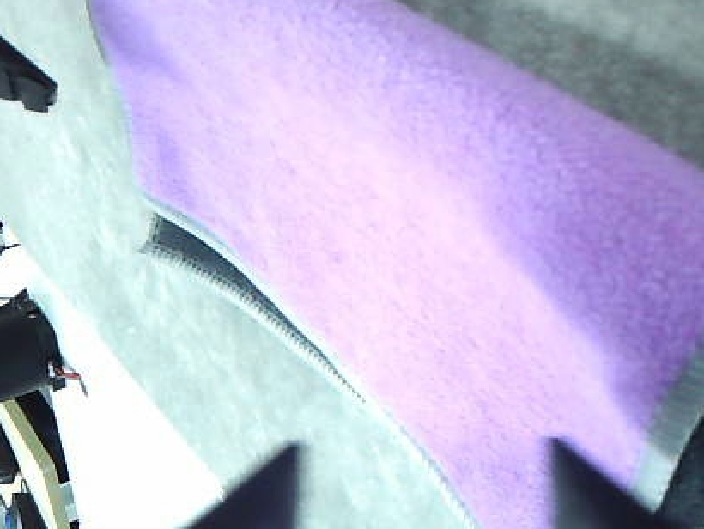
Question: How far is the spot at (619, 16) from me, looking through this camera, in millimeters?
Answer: 129

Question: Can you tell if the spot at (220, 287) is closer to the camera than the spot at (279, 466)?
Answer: no

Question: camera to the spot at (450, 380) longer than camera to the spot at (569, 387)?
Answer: yes

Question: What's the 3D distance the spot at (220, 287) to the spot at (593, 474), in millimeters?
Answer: 191

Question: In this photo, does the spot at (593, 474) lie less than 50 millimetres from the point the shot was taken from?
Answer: no

